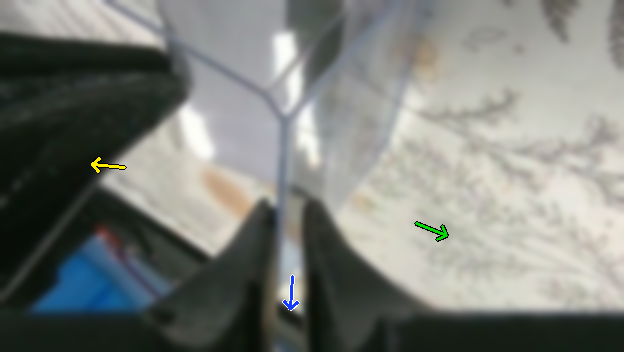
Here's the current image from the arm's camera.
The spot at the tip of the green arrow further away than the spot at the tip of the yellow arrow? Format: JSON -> {"result": true}
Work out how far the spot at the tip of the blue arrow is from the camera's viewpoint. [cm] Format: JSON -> {"result_cm": 40.9}
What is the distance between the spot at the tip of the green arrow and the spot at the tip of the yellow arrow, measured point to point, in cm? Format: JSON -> {"result_cm": 13.1}
